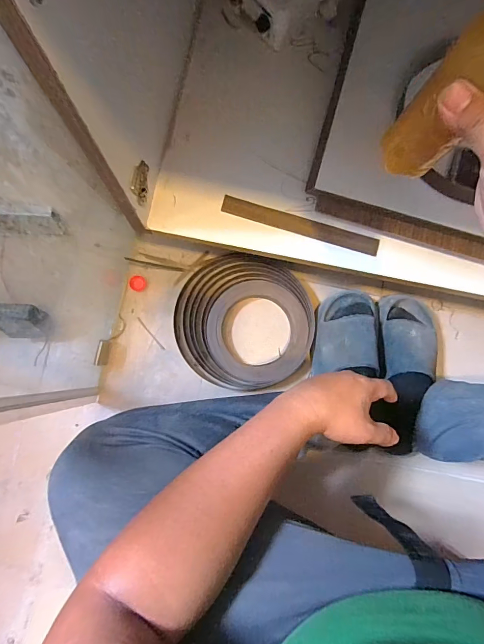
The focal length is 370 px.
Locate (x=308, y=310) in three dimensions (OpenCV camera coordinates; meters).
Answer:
(0.120, -0.022, 0.661)

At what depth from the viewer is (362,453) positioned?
2.058 ft

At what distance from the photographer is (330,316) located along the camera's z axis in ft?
2.166

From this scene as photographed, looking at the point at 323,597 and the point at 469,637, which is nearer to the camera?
the point at 469,637

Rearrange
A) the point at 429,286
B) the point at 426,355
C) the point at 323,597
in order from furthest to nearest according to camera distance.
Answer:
1. the point at 426,355
2. the point at 429,286
3. the point at 323,597

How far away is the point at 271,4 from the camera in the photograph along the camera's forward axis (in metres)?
0.569

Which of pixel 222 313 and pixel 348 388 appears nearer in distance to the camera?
pixel 348 388

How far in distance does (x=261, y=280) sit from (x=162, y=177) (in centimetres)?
24.1

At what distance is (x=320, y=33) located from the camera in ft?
1.987

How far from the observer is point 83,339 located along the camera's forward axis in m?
0.711

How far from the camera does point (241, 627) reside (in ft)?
1.074

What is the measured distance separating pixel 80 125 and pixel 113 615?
15.66 inches

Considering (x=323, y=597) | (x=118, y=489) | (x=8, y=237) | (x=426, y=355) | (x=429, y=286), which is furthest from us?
(x=8, y=237)

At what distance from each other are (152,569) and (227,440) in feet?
0.410

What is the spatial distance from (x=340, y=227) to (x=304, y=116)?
0.641 ft

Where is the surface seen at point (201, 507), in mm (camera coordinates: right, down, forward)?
(-35, 161, 318)

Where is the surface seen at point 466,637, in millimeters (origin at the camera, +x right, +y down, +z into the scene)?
(160, 225, 260)

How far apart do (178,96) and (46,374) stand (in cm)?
53.8

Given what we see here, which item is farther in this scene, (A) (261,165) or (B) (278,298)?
(B) (278,298)

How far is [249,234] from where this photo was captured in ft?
1.849

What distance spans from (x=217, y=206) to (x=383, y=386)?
35.7 cm

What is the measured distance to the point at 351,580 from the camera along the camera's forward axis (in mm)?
339

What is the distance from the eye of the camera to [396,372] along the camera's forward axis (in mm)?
615
